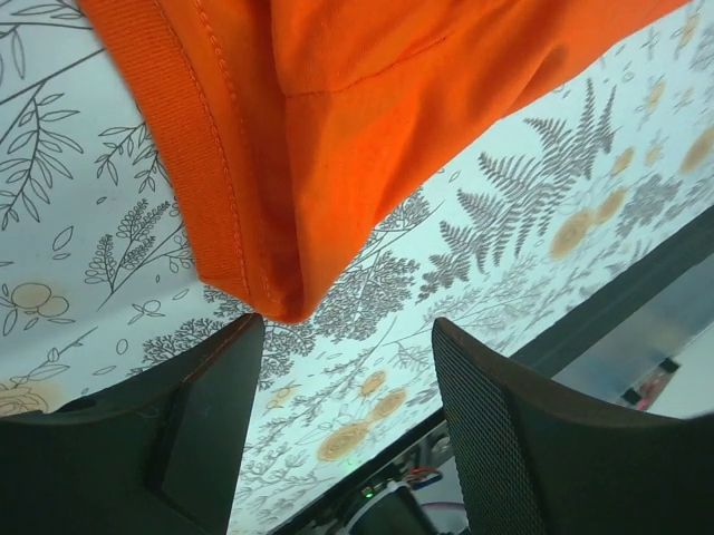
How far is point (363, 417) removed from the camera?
0.299 m

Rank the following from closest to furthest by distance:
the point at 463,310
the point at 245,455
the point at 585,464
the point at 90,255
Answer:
the point at 585,464, the point at 90,255, the point at 245,455, the point at 463,310

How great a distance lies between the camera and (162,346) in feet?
0.564

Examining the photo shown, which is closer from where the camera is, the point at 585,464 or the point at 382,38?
the point at 585,464

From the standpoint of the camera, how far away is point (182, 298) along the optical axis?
0.164m

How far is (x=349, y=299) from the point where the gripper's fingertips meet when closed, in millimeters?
68

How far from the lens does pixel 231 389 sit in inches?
4.41

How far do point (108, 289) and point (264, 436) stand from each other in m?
0.138

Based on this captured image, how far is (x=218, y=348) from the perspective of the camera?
0.356ft

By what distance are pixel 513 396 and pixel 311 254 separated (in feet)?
0.282

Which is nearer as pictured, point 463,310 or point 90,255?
point 90,255

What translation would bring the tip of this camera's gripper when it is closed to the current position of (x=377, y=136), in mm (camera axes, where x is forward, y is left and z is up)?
(2, -12, 65)

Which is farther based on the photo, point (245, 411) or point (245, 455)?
point (245, 455)

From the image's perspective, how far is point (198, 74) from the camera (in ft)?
0.385

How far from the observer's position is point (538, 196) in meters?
0.256

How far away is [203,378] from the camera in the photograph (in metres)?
0.091

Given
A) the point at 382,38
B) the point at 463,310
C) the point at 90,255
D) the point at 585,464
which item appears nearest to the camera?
the point at 585,464

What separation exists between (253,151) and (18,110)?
0.060m

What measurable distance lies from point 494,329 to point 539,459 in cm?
28.0

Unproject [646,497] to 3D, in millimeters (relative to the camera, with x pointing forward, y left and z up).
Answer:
(46, -32, -24)

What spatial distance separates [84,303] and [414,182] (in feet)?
0.411

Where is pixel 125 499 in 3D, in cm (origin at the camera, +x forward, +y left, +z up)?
(6.3, 3.2, -3.3)

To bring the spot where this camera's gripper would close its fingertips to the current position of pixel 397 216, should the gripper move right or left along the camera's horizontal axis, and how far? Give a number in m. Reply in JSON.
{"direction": "right", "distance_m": 0.024}

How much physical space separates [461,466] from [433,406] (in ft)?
0.842

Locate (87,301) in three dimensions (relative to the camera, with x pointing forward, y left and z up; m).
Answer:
(0.145, 0.087, -0.010)

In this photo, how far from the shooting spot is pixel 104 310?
15.0cm

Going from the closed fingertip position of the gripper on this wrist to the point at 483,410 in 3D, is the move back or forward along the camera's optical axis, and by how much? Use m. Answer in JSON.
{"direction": "back", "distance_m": 0.059}
